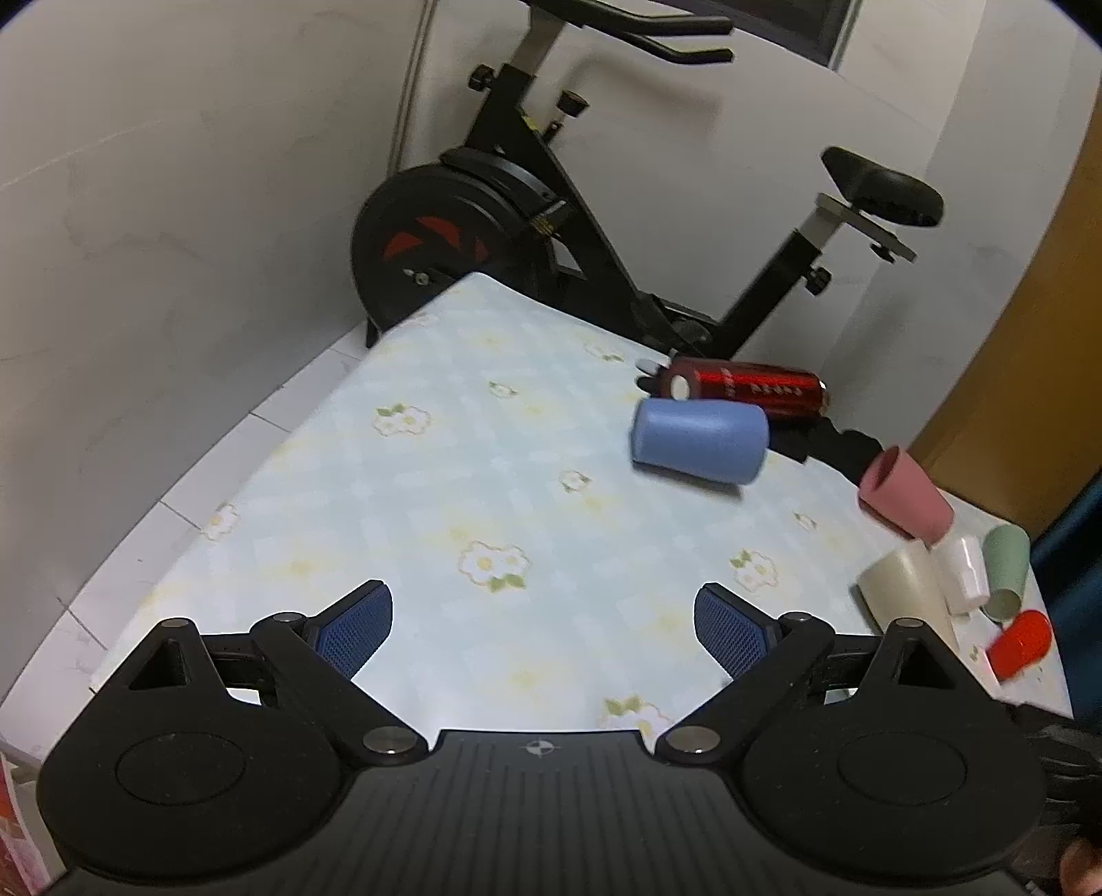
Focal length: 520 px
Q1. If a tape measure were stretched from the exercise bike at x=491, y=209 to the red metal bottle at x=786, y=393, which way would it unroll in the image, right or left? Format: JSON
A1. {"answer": "right"}

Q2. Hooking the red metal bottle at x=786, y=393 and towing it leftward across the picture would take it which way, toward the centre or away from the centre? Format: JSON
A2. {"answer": "toward the centre"}

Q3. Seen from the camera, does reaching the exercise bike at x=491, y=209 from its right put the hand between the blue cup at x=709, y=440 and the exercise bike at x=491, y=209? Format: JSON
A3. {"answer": "yes"}

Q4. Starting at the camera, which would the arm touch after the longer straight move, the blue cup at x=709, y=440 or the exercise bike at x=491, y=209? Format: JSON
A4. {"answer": "the exercise bike"}

